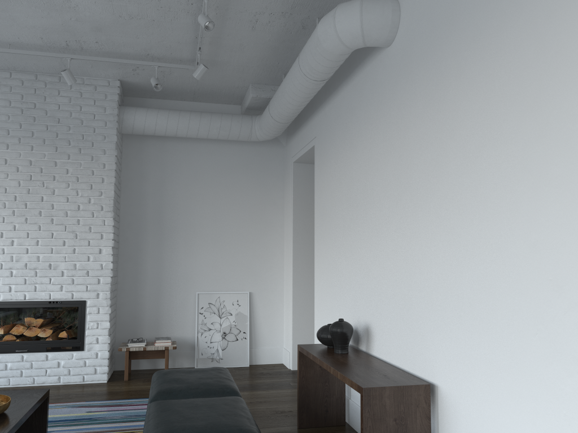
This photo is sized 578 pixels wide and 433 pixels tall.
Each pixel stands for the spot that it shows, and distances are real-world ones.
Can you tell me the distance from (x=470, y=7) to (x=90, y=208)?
4.21 m

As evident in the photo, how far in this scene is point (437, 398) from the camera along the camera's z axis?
104 inches

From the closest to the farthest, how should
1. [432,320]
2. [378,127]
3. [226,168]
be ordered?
1. [432,320]
2. [378,127]
3. [226,168]

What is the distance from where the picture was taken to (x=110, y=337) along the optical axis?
521cm

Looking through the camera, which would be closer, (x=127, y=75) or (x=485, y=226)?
(x=485, y=226)

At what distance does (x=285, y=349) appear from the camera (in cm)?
609

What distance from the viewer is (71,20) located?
4121 mm

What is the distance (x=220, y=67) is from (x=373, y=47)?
1.99m

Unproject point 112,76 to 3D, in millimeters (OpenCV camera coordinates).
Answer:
(-1896, -1501, 5379)

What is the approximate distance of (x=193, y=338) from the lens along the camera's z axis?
5962 millimetres

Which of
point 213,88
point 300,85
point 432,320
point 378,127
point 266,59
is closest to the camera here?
point 432,320

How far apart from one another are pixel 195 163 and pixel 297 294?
2026 millimetres

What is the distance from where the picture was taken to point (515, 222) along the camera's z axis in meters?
2.07

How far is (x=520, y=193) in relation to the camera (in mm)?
2047

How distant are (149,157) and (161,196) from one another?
0.49 m

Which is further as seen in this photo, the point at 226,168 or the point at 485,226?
the point at 226,168

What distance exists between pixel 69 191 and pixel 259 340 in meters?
2.77

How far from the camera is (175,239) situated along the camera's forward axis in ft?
19.7

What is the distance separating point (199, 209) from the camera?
611 cm

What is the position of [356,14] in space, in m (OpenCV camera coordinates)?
(0.43, -1.30, 3.21)

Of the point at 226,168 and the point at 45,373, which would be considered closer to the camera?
the point at 45,373

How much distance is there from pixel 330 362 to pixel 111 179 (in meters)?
3.33

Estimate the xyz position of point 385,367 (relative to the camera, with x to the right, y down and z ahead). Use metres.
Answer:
(0.58, 0.92, 3.03)
